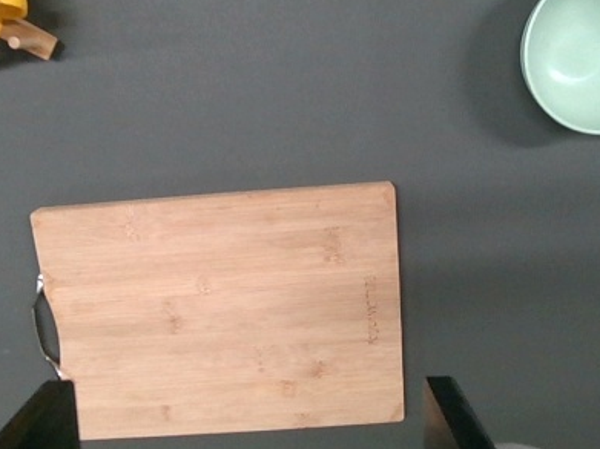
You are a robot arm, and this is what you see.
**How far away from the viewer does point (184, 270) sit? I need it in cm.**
55.0

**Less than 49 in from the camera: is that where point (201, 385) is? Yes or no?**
yes

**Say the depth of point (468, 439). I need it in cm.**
12.1

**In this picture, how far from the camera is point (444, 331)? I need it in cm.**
58.0

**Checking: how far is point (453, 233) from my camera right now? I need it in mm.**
552

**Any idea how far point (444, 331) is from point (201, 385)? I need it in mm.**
239

